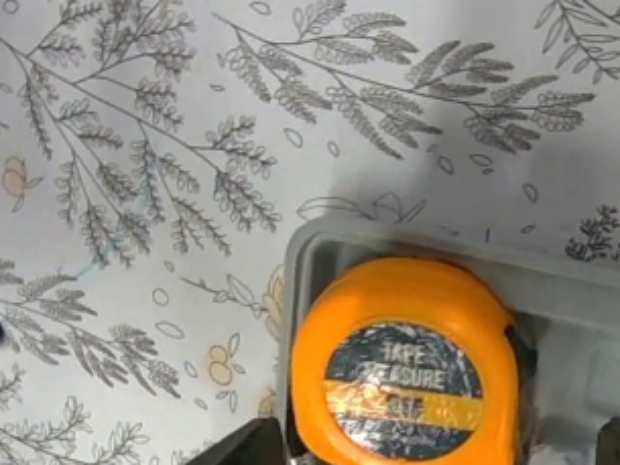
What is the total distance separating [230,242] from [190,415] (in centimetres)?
6.4

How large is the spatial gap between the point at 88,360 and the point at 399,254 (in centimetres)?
14.1

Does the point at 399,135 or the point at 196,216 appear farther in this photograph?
the point at 196,216

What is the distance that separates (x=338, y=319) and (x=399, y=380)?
21mm

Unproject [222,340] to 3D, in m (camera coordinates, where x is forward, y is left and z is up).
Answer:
(0.264, 0.028, -0.035)

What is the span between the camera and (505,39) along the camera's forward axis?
0.206m

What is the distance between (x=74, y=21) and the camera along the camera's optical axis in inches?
10.80

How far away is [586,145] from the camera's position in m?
0.198

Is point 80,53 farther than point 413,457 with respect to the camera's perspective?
Yes

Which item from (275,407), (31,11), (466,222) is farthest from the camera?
(31,11)

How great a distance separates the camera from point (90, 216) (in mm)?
284

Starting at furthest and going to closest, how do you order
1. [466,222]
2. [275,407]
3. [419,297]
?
[275,407] → [466,222] → [419,297]

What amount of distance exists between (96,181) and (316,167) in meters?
0.083

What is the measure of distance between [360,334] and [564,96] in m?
0.079

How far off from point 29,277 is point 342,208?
5.11 inches

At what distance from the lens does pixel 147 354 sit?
0.923ft

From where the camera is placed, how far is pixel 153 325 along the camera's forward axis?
0.911 ft

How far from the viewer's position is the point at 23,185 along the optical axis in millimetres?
297

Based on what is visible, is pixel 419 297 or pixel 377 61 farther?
pixel 377 61

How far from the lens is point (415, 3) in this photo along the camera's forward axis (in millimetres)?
217

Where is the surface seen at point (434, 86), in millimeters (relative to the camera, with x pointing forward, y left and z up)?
(217, -33, 39)

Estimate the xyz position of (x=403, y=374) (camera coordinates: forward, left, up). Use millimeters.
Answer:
(193, -23, -35)

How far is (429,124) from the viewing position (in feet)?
0.719
